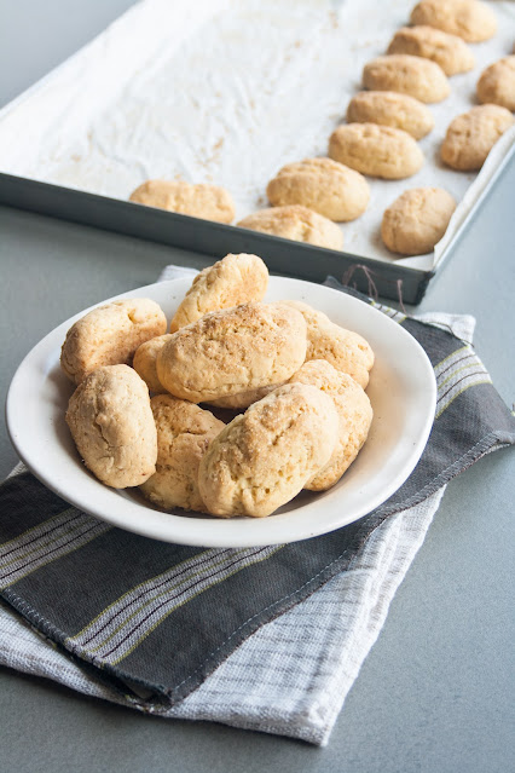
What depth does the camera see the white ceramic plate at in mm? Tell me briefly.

Depth: 619 millimetres.

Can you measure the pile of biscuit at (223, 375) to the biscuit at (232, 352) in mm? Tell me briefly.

Roughly 13 millimetres in a straight line.

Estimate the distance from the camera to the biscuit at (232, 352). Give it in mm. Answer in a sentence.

That's 637 millimetres.

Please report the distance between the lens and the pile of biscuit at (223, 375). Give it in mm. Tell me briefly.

Close to 638 millimetres.

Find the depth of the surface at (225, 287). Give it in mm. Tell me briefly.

Roughly 692 millimetres.

